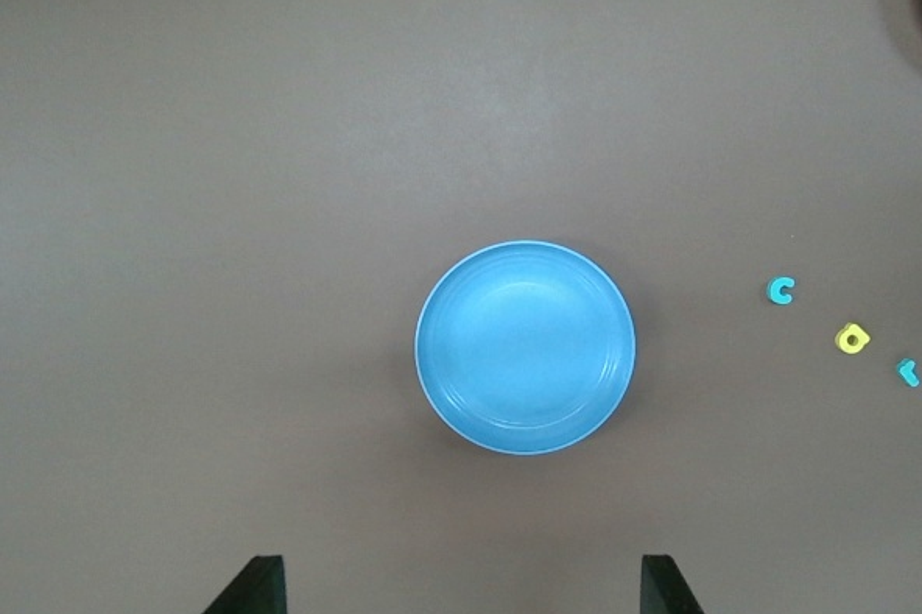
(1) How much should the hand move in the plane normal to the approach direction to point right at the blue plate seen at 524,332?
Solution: right: 29 millimetres, up: 35 millimetres
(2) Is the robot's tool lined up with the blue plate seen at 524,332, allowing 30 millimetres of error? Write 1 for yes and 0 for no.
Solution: 0
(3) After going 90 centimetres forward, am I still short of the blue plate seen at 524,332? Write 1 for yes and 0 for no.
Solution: 0
